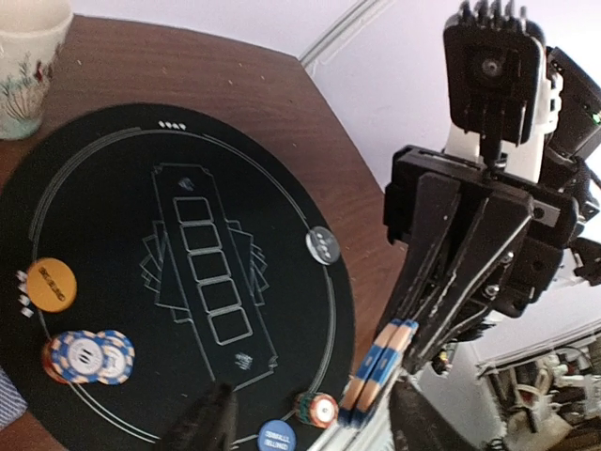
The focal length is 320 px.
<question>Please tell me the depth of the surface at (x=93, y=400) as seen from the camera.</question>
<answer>Around 7.7 inches.</answer>
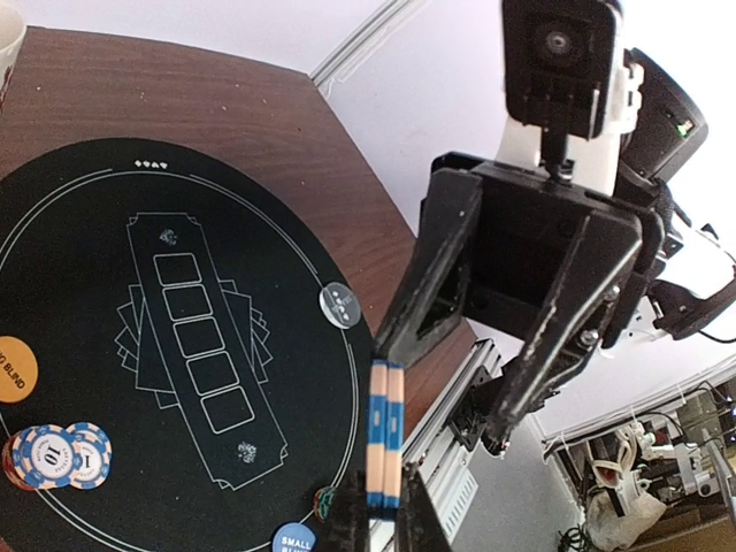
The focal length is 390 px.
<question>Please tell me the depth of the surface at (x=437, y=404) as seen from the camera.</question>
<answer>Around 22.1 inches.</answer>
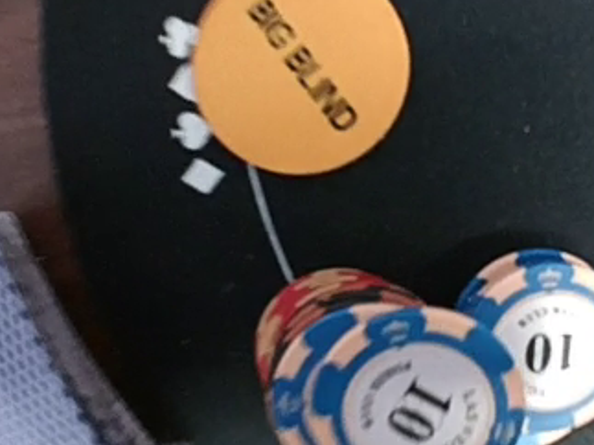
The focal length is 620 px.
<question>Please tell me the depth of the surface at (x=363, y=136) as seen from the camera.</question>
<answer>Around 5.2 inches.</answer>
